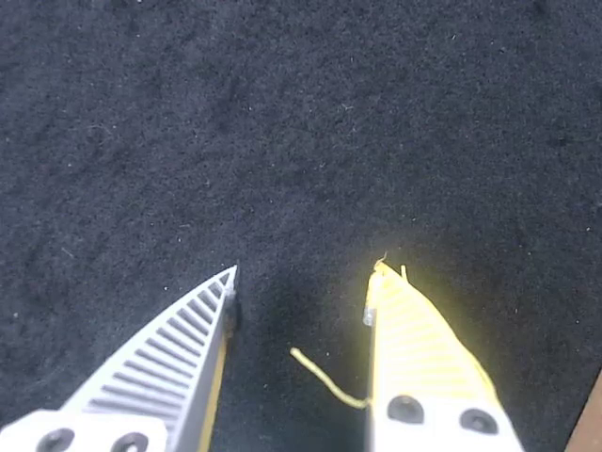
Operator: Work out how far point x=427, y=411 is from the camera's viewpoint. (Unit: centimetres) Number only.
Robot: 7.6
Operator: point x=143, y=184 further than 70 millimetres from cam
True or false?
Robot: True
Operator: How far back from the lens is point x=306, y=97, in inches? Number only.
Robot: 6.6
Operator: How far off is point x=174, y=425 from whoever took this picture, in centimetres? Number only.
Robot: 7.0
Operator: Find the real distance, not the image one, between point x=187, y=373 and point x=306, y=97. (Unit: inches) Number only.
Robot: 4.7
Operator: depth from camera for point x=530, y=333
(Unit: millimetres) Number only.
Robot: 160
